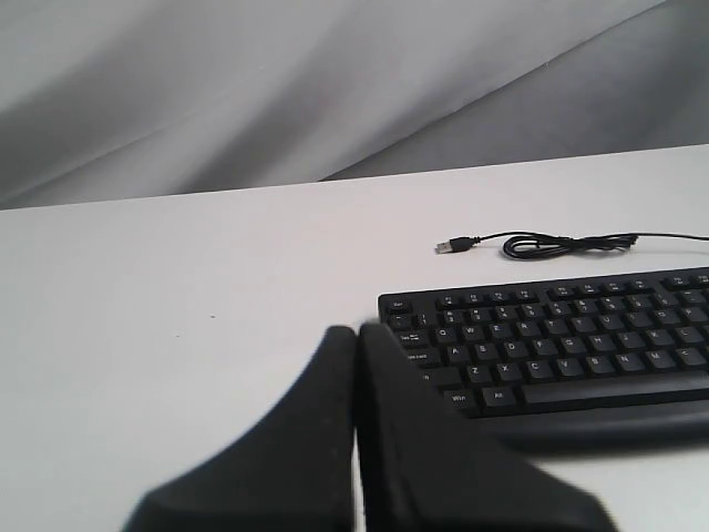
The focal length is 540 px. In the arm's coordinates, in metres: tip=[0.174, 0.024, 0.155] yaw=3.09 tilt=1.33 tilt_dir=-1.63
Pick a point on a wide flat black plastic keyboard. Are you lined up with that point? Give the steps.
Wide flat black plastic keyboard: pixel (565, 344)
Going straight down, the gripper lands: below the image
Offset right in the image ≈ 0.149 m
Offset up in the image ≈ 0.185 m
Image right, in the arm's axes = (cos(yaw), sin(yaw)) = (cos(3.09), sin(3.09)) = (-0.999, 0.052)
Image up, in the arm's axes = (-sin(yaw), cos(yaw)) = (-0.052, -0.999)
Move = offset right × image right + offset up × image up = 0.149 × (-0.999, 0.052) + 0.185 × (-0.052, -0.999) = (-0.158, -0.177) m
New position = tip + move = (0.174, 0.024) + (-0.158, -0.177) = (0.016, -0.153) m
Distance to move = √((-0.158)² + (-0.177)²) = 0.237 m
Lined up (within 0.02 m)? 0.237 ≥ 0.02, so no
